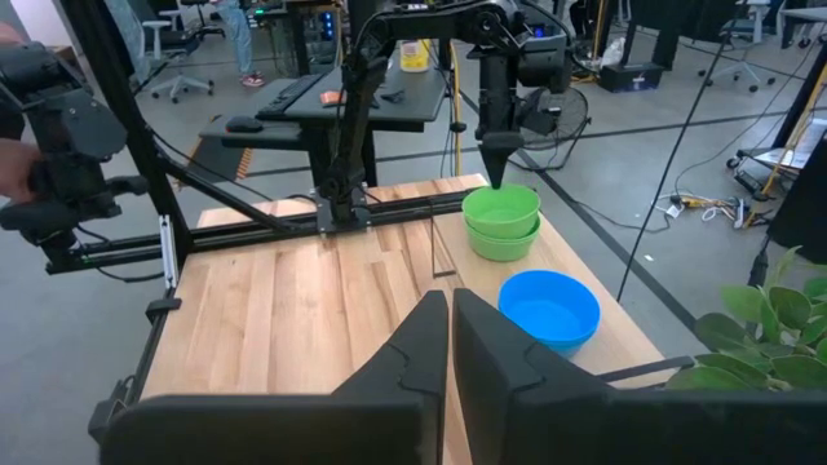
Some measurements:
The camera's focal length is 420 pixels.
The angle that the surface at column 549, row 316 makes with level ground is 1°.
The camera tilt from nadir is 53°.
